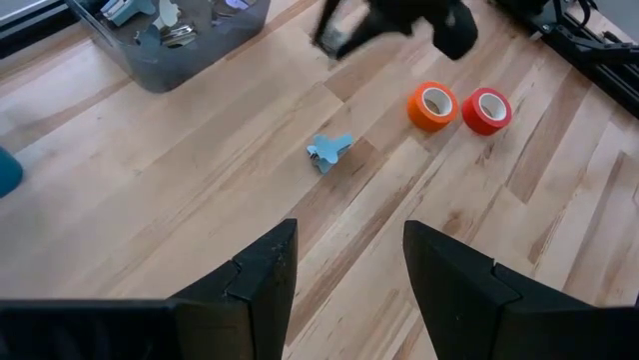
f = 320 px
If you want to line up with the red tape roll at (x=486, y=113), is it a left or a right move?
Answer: Right.
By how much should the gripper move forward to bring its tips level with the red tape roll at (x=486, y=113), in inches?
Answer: Approx. 13.7 inches.
